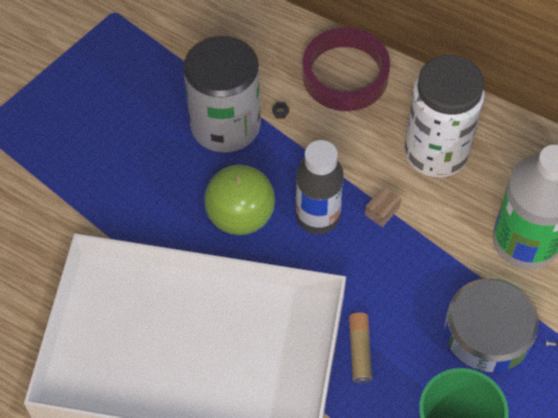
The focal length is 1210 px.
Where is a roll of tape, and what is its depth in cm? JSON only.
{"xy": [349, 41], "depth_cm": 132.1}
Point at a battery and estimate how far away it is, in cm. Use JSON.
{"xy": [360, 347], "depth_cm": 113.6}
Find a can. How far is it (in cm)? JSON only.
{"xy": [223, 93], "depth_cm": 116.9}
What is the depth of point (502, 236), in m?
1.177
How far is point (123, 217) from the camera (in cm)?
122.6
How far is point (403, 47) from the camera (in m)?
1.810
